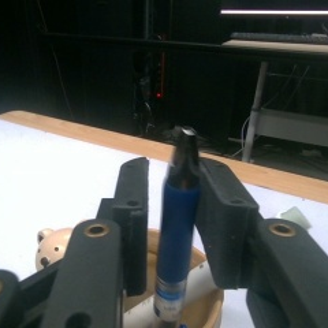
> What's the distance between pixel (x=219, y=90) and pixel (x=205, y=84)? In feet, please. Tell me briefly.
distance from pixel (x=219, y=90) to pixel (x=205, y=84) is roughly 0.4 feet
> How distant is the blue pen at (x=177, y=226) from pixel (x=296, y=97)? In feet, please. Answer in a sentence.
The actual distance between pixel (x=296, y=97) and the blue pen at (x=177, y=226) is close to 6.7 feet.
> How far back from the lens is the blue pen at (x=177, y=226)? In feet, please. Tell me briefly.
The depth of the blue pen at (x=177, y=226) is 0.3 feet.
> I'm wondering how far pixel (x=129, y=126) is from pixel (x=20, y=63). In feet, please. Tell me briefly.
From pixel (x=20, y=63) to pixel (x=129, y=126) it is 2.0 feet.
> In this image, which is closer: pixel (x=129, y=126) or pixel (x=5, y=29)? Answer in a sentence.
Between pixel (x=129, y=126) and pixel (x=5, y=29), the one closer to the camera is pixel (x=5, y=29).
> In this image, which is closer: pixel (x=219, y=90) or pixel (x=20, y=63)? Answer in a sentence.
Of pixel (x=219, y=90) and pixel (x=20, y=63), the shallower in depth is pixel (x=20, y=63).
> What's the depth of pixel (x=296, y=97) in this frame? In feet, please. Tell me briefly.
The camera depth at pixel (x=296, y=97) is 6.2 feet.
